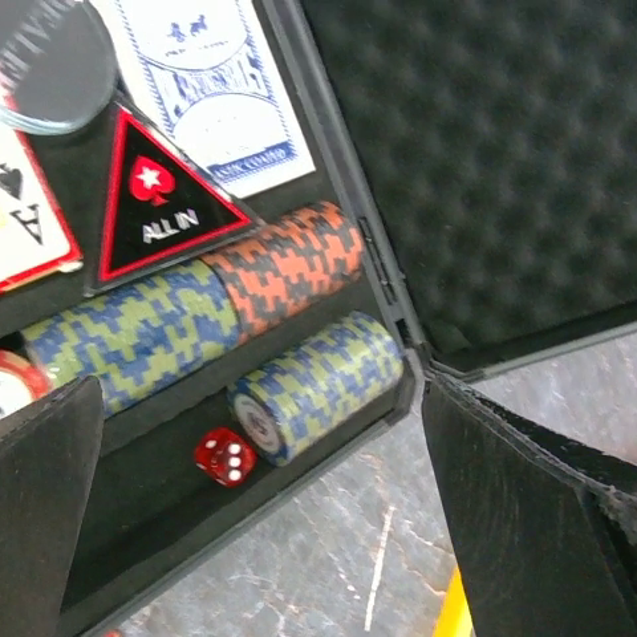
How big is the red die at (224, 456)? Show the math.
True size ≈ 2.3 cm
Endpoints: (205, 437), (245, 477)
Apparent size = √((245 - 205)² + (477 - 437)²) = 57 px
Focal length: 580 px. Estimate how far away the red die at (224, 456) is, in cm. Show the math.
Distance from the camera = focal length × true size / apparent size = 580 × 2.3 / 57 = 23.4 cm
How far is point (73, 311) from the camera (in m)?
0.19
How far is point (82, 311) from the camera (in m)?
0.19
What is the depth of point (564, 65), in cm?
25.1
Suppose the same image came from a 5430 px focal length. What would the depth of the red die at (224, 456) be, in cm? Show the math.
Distance from the camera = focal length × true size / apparent size = 5430 × 2.3 / 57 = 219.1 cm
